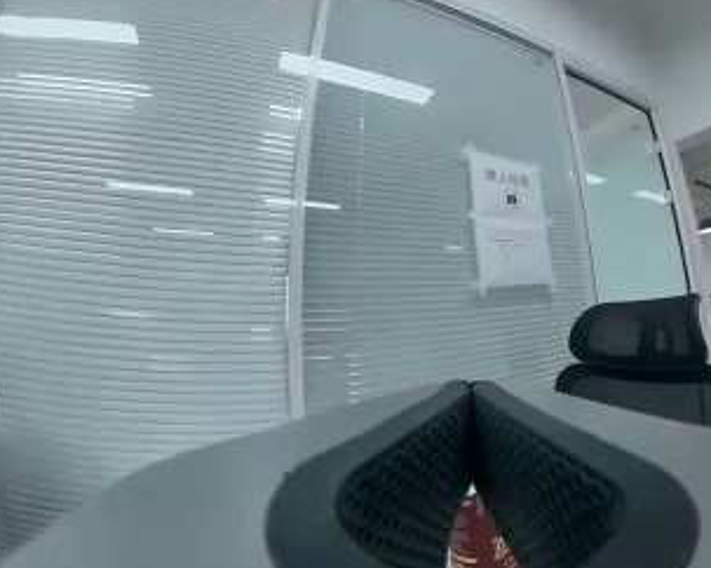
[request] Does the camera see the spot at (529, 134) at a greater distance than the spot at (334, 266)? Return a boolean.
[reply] True
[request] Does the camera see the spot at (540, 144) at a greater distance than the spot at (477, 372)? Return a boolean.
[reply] True
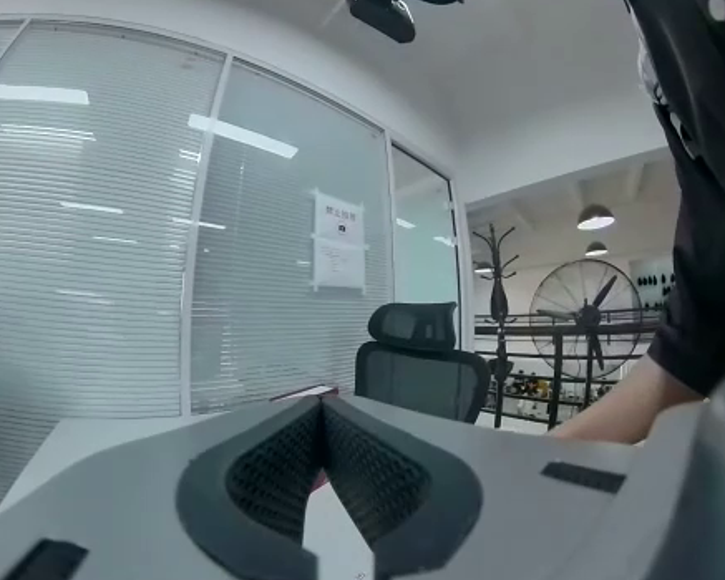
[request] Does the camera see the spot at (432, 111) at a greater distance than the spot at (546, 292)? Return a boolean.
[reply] True
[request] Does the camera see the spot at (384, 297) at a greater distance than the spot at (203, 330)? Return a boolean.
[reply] True
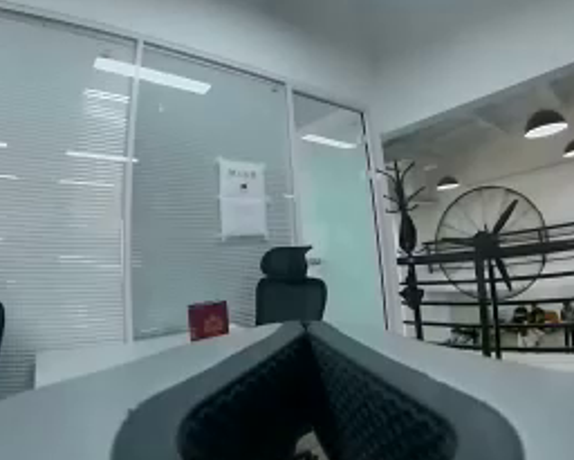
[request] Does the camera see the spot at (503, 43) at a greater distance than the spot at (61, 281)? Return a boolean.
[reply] True
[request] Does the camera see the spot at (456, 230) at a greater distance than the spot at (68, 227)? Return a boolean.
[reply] True
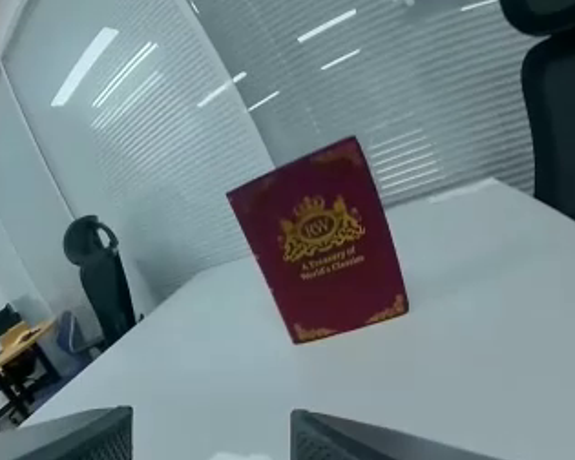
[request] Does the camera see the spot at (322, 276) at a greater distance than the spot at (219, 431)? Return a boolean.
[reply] True
